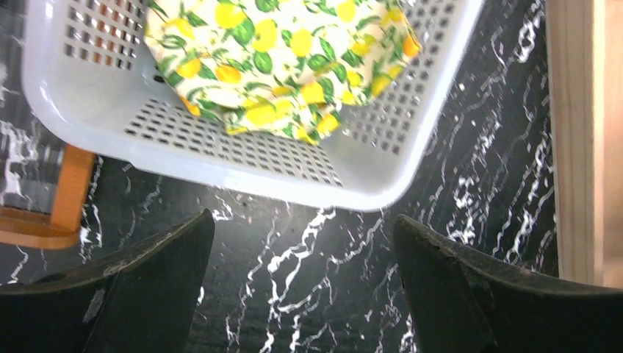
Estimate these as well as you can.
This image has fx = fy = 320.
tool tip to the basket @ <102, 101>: 16.8 cm
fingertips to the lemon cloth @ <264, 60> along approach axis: 18.1 cm
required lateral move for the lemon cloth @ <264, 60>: Left
